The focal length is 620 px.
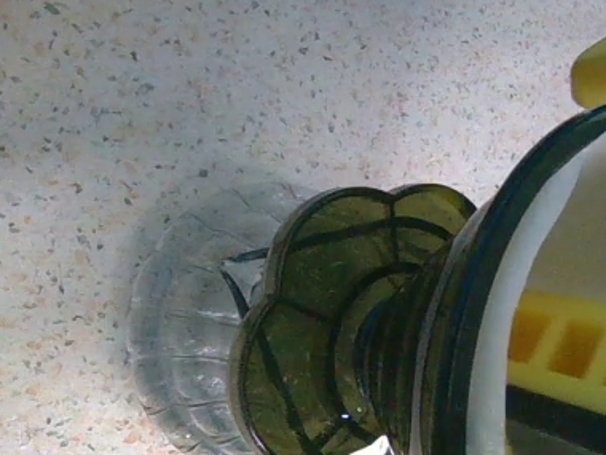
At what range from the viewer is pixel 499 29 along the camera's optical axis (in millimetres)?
331

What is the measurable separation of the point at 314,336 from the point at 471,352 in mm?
77

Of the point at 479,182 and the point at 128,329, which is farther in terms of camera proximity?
the point at 479,182

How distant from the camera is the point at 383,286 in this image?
16.1 cm

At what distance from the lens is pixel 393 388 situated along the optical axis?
0.110 metres

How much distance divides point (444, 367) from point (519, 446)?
0.111ft

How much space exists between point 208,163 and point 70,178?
0.164 feet

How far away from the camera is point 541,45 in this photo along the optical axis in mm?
347

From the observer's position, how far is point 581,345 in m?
0.099

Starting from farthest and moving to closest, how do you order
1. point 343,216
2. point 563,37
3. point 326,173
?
1. point 563,37
2. point 326,173
3. point 343,216

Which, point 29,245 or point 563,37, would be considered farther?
point 563,37

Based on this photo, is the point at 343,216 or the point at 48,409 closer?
the point at 343,216

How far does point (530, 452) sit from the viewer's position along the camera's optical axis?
99mm

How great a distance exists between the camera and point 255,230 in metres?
0.255

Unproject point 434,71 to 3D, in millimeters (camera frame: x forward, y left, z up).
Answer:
(306, -65, 77)

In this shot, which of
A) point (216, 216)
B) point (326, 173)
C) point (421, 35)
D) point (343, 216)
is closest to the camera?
point (343, 216)

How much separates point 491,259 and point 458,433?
0.023 meters

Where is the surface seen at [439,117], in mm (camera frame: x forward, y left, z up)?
(307, -68, 55)

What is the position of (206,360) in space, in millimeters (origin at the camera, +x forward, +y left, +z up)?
(240, 36, -51)

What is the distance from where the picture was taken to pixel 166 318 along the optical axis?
0.236 m

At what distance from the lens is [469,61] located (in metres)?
0.319

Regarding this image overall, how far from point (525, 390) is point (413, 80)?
0.224 meters

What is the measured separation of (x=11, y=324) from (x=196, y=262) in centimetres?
6.6
